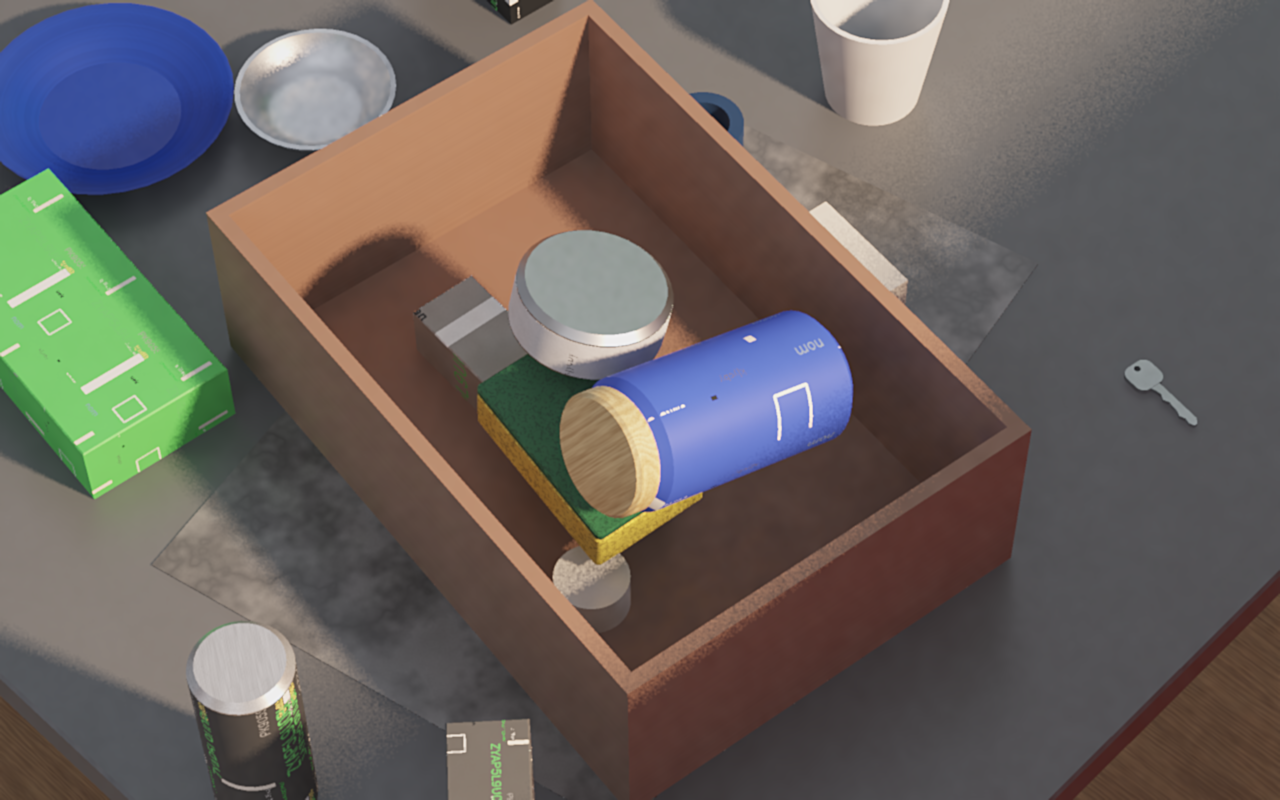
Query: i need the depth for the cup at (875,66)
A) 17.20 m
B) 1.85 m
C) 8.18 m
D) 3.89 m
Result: B
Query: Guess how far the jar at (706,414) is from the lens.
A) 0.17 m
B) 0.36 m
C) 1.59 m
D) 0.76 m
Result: C
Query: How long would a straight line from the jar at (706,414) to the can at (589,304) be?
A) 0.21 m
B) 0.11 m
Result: B
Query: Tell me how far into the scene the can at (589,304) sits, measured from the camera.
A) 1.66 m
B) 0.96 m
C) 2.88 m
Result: A
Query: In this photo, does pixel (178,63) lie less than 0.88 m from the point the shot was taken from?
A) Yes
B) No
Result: B
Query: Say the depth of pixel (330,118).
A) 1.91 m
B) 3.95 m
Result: A
